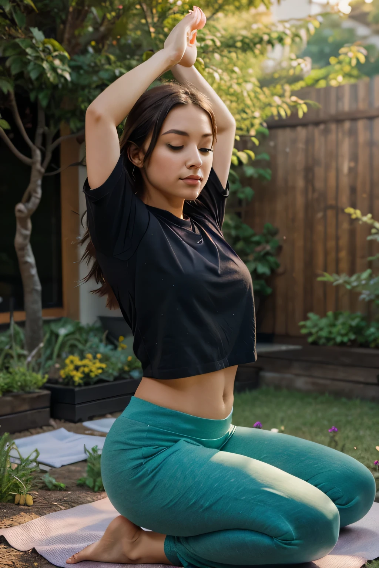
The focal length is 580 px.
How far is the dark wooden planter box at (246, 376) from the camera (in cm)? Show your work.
Edge pixels: (234, 378), (259, 378)
Actual span ≈ 21.0 cm
Span in the image = 259 - 234 = 25 px
Depth = focal length · actual span / span in the image = 580 · 21.0 / 25 = 487.2 cm
